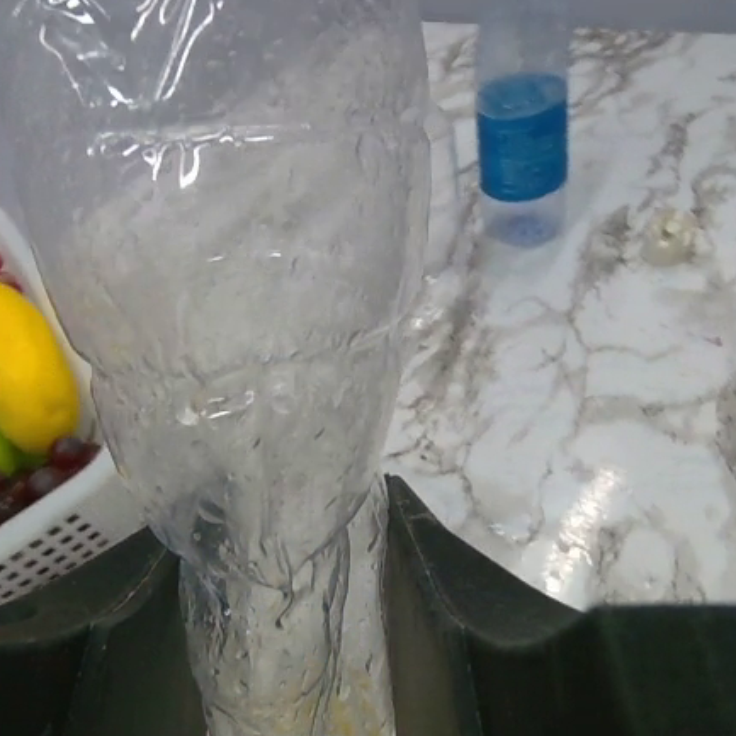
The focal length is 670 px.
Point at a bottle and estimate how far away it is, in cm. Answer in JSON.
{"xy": [522, 58], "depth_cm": 41.9}
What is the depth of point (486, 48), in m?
0.425
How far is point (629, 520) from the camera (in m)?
0.350
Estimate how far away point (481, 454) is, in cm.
39.7
